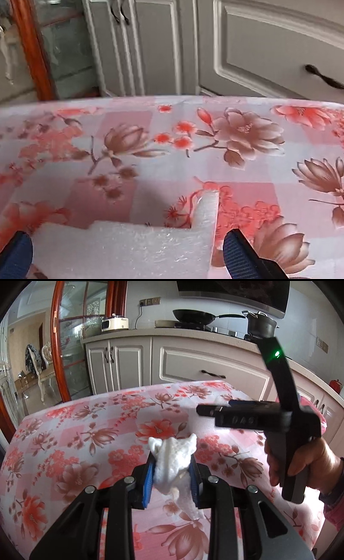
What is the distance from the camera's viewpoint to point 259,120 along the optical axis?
0.287 meters

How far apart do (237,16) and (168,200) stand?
0.484 metres

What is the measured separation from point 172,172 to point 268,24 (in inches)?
16.39

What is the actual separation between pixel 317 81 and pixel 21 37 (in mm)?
1284

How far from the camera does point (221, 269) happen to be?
152 mm

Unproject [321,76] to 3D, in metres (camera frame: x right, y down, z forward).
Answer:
(0.274, -0.118, 0.418)

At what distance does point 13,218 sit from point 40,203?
27 millimetres

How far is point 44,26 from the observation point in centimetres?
121.1

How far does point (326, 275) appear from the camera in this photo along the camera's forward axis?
0.141 meters

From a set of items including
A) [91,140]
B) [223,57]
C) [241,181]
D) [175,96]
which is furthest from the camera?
[223,57]

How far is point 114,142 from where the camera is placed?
0.263 m

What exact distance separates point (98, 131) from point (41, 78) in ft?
3.964

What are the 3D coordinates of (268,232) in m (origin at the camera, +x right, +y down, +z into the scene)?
(0.071, 0.064, 0.174)

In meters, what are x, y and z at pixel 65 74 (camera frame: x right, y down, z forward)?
(-0.607, -0.395, 1.433)

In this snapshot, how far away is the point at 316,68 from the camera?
1.425 ft

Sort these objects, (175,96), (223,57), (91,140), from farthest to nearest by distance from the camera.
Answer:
(223,57) → (175,96) → (91,140)

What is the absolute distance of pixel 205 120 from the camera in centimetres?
28.9

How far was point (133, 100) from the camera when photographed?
0.331 meters

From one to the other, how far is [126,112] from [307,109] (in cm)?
22.9

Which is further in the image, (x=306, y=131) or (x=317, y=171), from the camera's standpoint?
(x=306, y=131)

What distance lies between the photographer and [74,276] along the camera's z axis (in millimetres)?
127

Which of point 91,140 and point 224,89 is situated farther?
point 224,89
